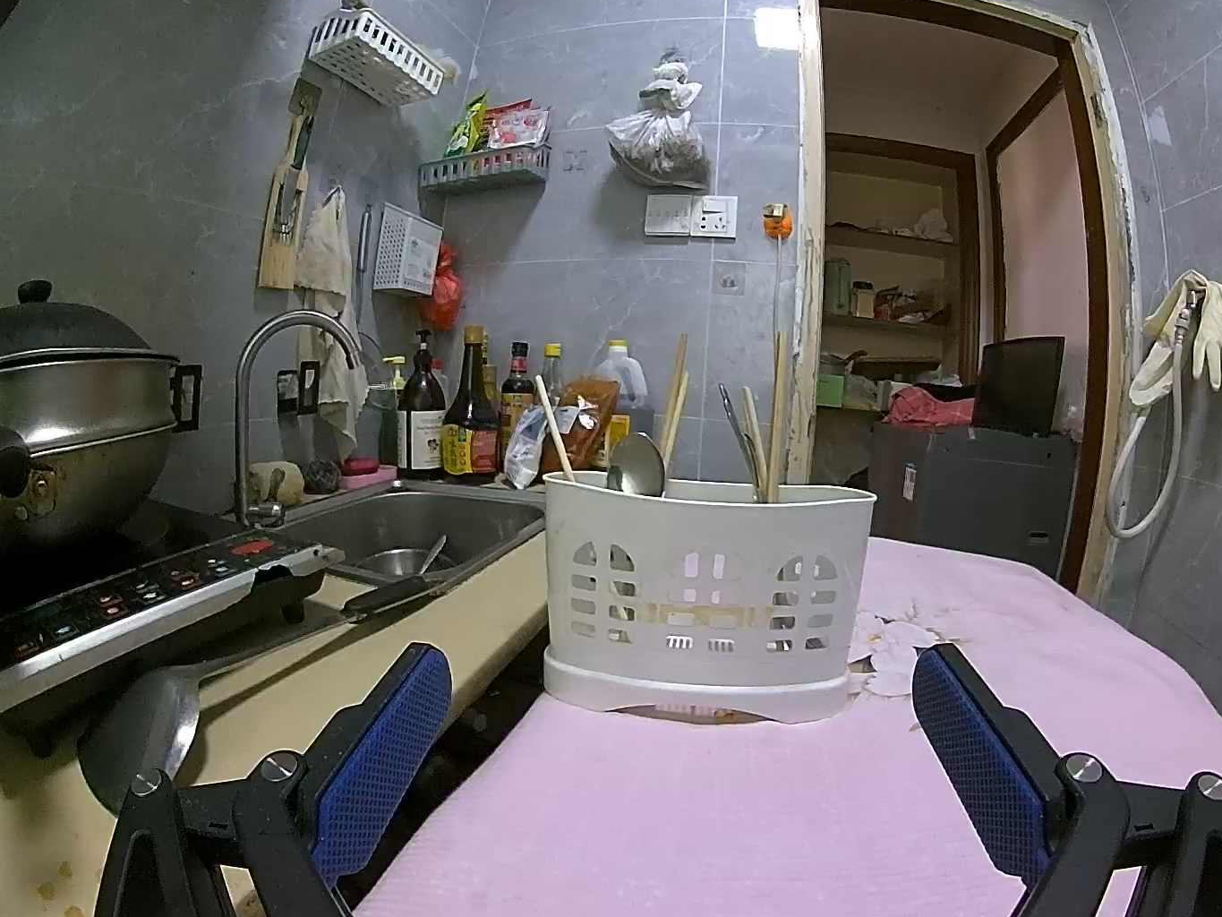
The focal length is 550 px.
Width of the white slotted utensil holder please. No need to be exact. 0.17 m
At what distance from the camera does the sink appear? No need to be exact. 0.82 m
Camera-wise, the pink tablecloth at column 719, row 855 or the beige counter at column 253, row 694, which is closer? the pink tablecloth
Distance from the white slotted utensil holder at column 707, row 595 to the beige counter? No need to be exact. 0.27 m
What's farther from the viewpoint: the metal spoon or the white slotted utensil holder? the metal spoon
